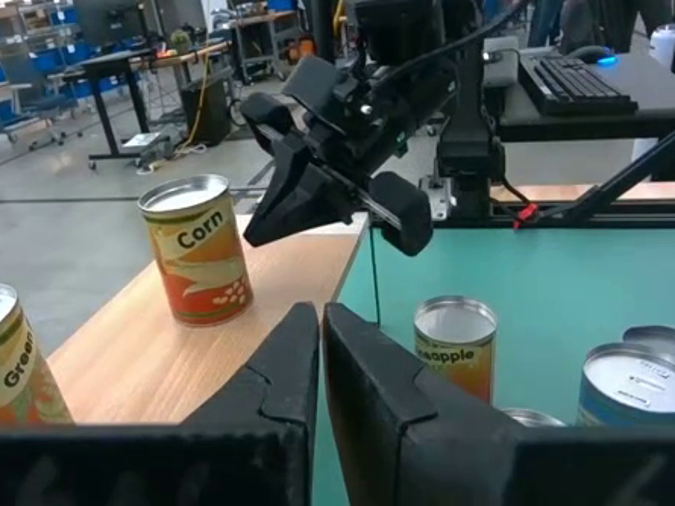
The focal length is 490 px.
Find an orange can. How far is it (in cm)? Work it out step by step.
Location: (457, 321)
Endpoints: (415, 345), (493, 350)
Span in the image = sqrt((493 - 415)^2 + (350 - 345)^2) = 78 px
Actual span ≈ 6.0 cm
Distance = focal length * actual span / span in the image = 490 * 6.0 / 78 = 37.7 cm
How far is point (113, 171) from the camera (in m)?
4.29
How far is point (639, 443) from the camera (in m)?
0.04
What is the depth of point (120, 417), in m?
0.30
